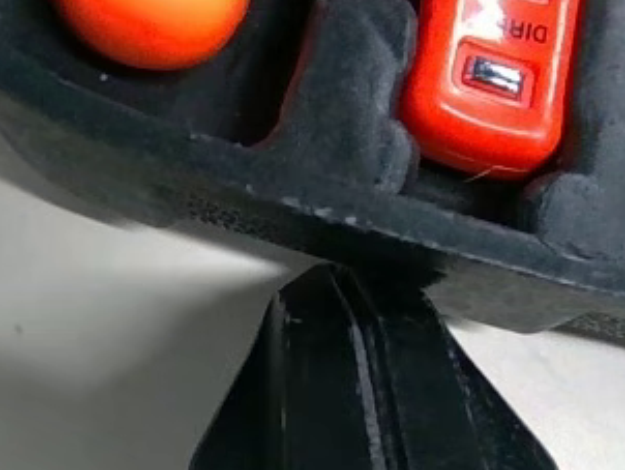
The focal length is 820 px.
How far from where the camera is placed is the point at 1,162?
0.329ft

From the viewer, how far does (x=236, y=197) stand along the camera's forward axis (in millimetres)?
78

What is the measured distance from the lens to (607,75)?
9.3cm

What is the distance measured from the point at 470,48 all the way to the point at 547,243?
0.078 feet

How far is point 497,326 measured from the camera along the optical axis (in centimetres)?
10.2

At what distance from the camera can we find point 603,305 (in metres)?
0.082

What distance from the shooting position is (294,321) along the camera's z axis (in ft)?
0.268

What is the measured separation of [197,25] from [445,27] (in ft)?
0.090

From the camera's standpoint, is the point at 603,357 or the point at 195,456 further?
the point at 603,357

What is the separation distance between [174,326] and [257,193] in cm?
2.9

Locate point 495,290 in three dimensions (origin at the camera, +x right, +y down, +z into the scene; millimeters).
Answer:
(19, 6, 86)

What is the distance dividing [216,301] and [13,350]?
0.080 feet

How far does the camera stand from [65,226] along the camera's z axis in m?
0.099

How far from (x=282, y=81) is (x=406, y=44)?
0.019m

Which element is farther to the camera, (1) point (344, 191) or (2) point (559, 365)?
(2) point (559, 365)

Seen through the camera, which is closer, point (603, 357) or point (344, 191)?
point (344, 191)

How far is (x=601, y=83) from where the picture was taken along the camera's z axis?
0.093 metres

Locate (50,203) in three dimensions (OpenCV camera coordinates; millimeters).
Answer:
(-32, -4, 100)

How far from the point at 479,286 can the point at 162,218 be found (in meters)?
0.037

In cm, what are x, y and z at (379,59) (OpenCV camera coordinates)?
(0.7, -1.9, 8.8)

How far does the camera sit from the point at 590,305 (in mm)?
83
